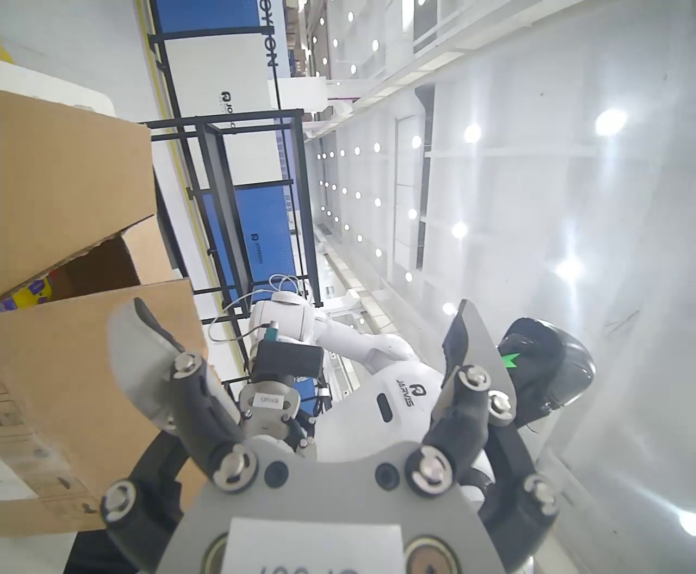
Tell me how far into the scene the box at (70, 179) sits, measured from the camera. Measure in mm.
196 mm
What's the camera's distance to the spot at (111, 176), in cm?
25.6 cm
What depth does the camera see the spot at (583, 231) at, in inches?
137.1 in
